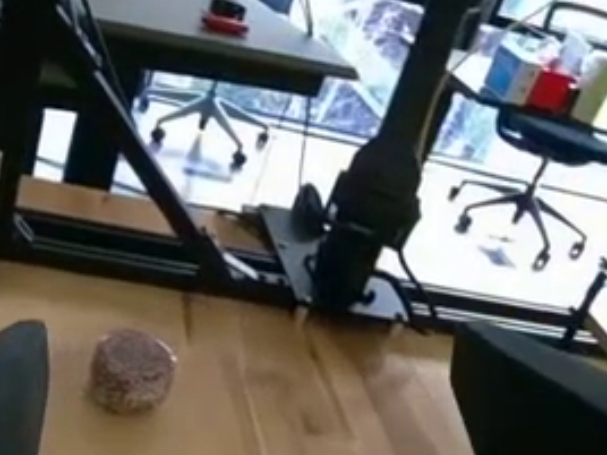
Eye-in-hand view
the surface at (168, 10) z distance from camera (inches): 44.1
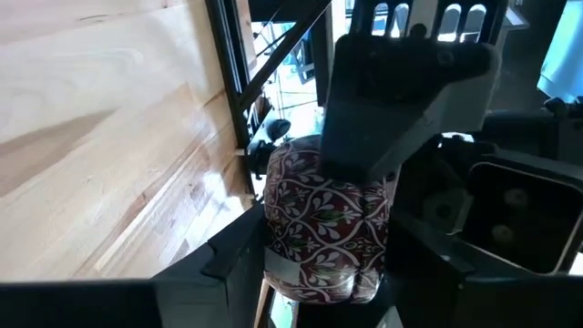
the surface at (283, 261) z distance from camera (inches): 3.7
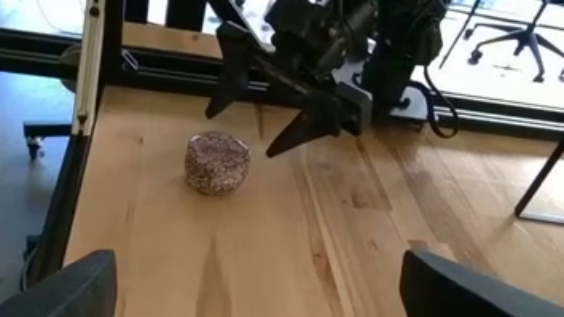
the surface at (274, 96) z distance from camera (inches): 25.8
